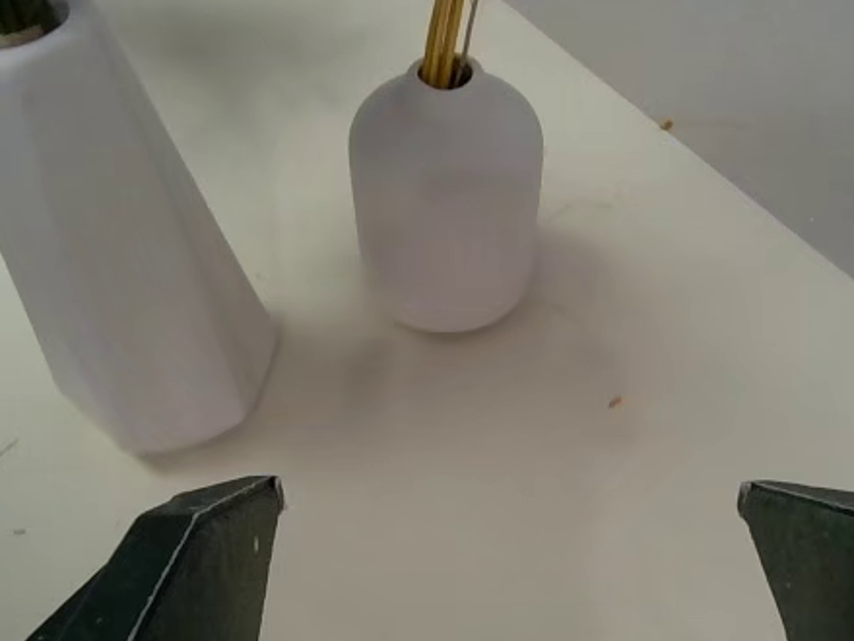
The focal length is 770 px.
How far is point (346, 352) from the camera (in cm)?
29.0
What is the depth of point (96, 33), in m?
0.182
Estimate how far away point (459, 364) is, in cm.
29.2
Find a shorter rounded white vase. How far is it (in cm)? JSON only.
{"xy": [445, 164], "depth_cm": 24.7}
